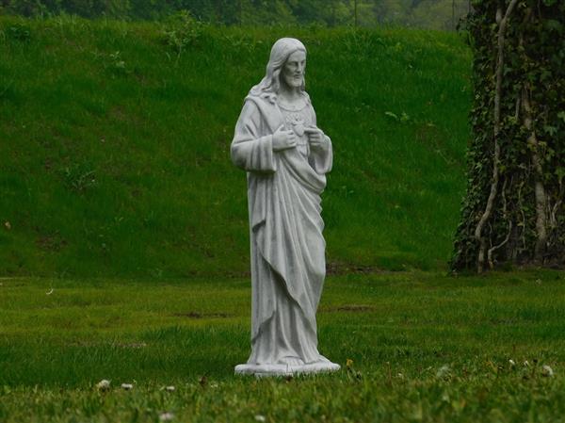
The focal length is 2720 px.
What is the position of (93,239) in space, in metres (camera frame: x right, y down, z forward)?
(-3.33, 0.50, 47.91)

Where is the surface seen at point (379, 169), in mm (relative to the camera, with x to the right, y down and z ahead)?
(2058, -895, 57375)

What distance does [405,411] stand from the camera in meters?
12.6

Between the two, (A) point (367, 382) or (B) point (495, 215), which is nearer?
(A) point (367, 382)

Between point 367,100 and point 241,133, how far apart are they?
40768mm

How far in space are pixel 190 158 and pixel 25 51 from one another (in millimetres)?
7947

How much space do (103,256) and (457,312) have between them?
16.3 metres

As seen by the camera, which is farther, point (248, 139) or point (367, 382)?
point (248, 139)

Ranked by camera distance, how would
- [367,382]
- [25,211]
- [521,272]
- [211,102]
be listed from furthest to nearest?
[211,102], [25,211], [521,272], [367,382]

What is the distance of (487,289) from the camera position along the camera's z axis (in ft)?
119

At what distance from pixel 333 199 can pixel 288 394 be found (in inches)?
1500

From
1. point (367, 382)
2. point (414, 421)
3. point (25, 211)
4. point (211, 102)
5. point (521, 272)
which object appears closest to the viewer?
point (414, 421)

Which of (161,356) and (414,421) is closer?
(414,421)

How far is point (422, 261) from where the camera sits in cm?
4903

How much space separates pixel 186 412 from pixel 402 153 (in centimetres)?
4580

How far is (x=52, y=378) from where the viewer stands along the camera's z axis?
22.4 m

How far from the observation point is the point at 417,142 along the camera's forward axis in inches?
2376

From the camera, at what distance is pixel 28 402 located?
52.3 ft

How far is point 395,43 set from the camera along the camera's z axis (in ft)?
230

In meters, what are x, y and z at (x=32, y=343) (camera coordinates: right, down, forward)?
(-2.52, 1.33, 27.37)

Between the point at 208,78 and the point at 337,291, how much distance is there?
2377cm

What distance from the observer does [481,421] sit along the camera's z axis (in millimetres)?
11992

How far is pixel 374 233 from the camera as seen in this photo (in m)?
51.1
